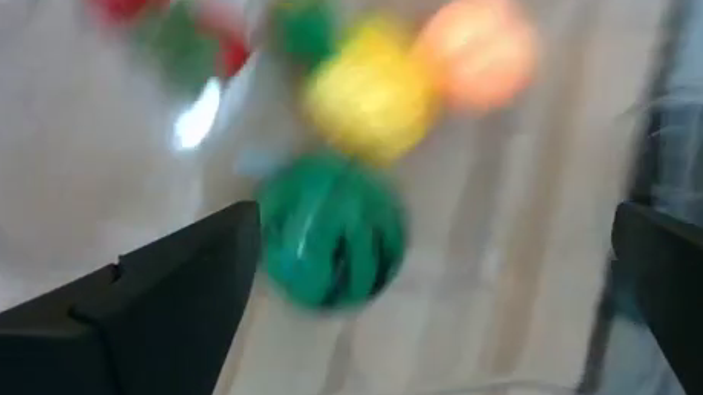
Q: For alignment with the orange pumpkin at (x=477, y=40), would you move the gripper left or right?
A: To grasp the orange pumpkin at (x=477, y=40), the jaws have to slide right.
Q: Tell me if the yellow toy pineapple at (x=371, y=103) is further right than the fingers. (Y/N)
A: N.
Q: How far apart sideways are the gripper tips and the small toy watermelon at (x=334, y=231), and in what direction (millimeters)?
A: The left-right offset of the small toy watermelon at (x=334, y=231) with respect to the end effector is 33 mm to the left.
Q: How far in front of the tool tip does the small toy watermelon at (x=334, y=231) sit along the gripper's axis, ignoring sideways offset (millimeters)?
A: The small toy watermelon at (x=334, y=231) lies ahead of the gripper tips, along the gripper axis, by 67 mm.
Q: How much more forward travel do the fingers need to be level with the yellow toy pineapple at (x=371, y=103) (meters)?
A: The approach-axis offset between the TCP and the yellow toy pineapple at (x=371, y=103) is 0.093 m.
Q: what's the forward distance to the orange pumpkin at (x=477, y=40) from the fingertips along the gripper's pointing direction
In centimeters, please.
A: Looking down the gripper's axis, the fingertips are behind the orange pumpkin at (x=477, y=40) by 12.0 cm.
